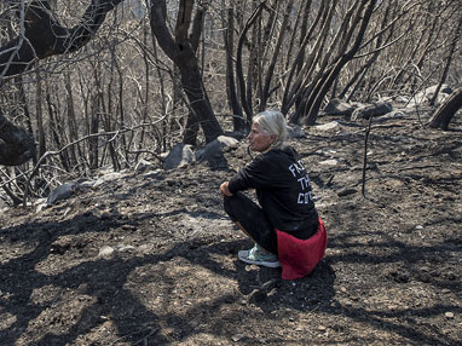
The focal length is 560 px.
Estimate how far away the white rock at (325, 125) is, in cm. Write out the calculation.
Endpoints: (312, 129), (338, 123)
Real size ≈ 33.8 cm
Size in the image = √((338 - 312)² + (129 - 123)²) = 27 px
Depth = focal length · real size / size in the image = 560 · 33.8 / 27 = 701.0 cm
